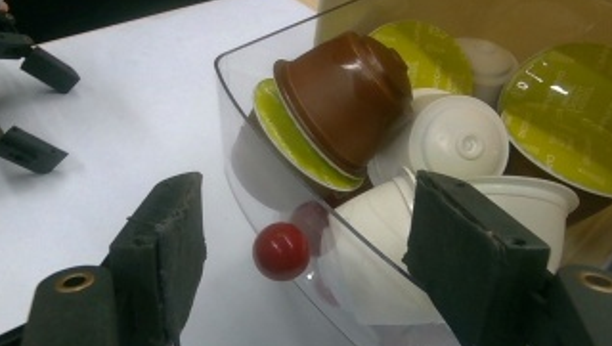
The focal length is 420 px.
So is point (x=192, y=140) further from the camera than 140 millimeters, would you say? yes
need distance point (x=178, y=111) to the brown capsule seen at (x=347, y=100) about 224 millimeters
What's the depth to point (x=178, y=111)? about 351 millimeters
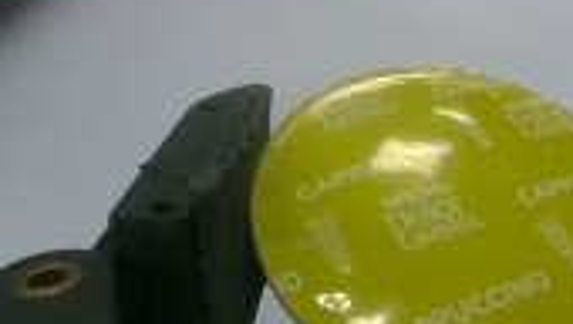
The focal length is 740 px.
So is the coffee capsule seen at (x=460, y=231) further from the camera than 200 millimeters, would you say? no
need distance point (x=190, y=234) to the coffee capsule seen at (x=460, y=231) about 32 millimeters
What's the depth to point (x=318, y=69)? about 230 millimeters
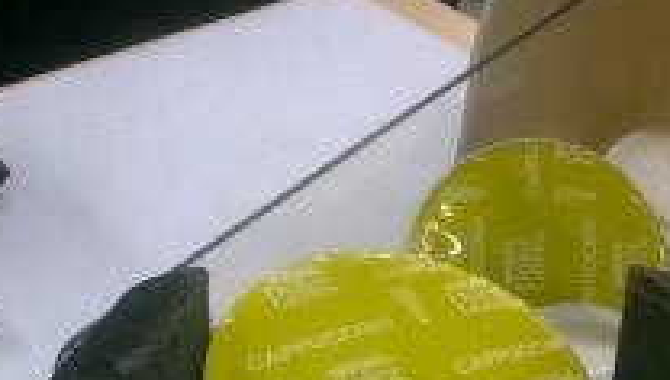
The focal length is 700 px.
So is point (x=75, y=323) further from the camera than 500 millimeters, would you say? no
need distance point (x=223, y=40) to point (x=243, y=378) about 413 millimeters
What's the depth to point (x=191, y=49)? about 460 millimeters
